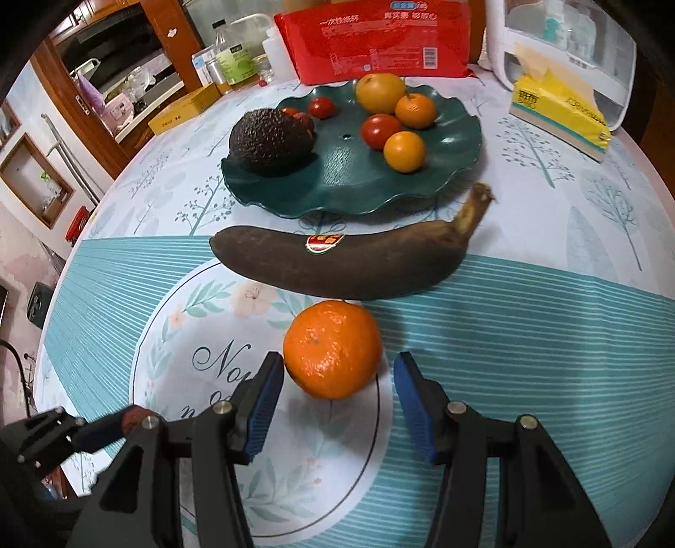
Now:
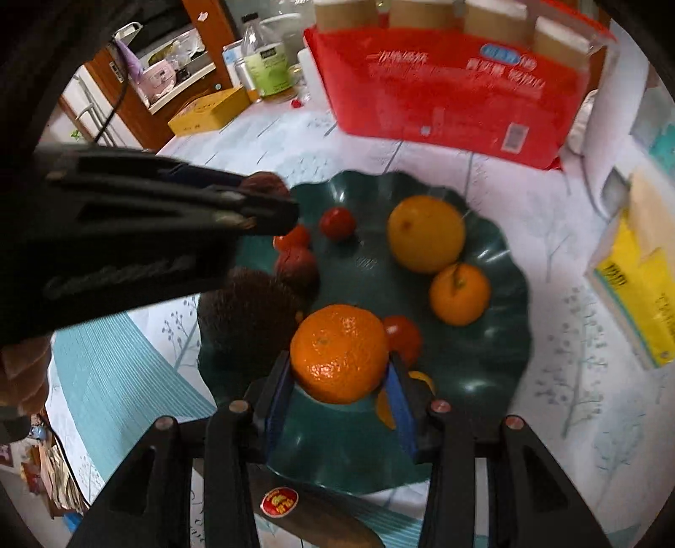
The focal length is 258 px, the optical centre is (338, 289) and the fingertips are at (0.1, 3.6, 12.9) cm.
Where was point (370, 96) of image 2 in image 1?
[325, 51]
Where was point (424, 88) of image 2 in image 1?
[361, 37]
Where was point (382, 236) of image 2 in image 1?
[353, 107]
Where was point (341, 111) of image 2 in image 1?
[305, 67]
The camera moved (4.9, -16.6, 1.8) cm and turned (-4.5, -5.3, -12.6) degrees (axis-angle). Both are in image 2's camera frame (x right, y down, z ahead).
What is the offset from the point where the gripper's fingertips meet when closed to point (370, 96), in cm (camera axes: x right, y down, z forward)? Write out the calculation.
Same point in image 1: (325, 51)
Lens distortion: too large to triangulate
Estimated depth ≈ 20.7 cm
Right of the camera ≈ 3.3 cm
Down from the camera ≈ -19.7 cm
Offset = (right, down, depth) - fingertips = (3.3, -19.7, 20.7) - (0.1, 3.6, 12.9) = (3.2, -23.3, 7.8) cm
Between the fingers? no
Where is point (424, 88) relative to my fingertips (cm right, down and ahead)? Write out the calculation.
Same point in image 1: (361, 37)
Lens distortion: too large to triangulate
Estimated depth ≈ 17.6 cm
Right of the camera ≈ 8.0 cm
Down from the camera ≈ -18.9 cm
Offset = (right, down, depth) - fingertips = (8.0, -18.9, 17.6) - (0.1, 3.6, 12.9) = (7.9, -22.5, 4.7) cm
Between the fingers? no
